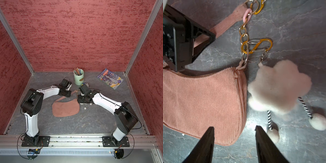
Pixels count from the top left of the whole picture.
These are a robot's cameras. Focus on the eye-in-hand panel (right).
Operator: L/R offset to the gold clip near [257, 46] from the tips?
Robot: right by 4.4 cm
Operator: How much left-right adjustment before the fingers are lined up with the bag near [200, 98]?
Robot: left by 7.5 cm
Operator: What's the end-effector-frame vertical offset between the gripper's line and the gold clip near [257, 46]?
Robot: up by 6.4 cm
Operator: You're trying to reach the charm near [278, 87]. Move left or right?
Robot: right
Operator: If the end effector travels 8.4 cm straight along where it's pointed, does it stop short of the charm near [278, 87]?
Robot: no
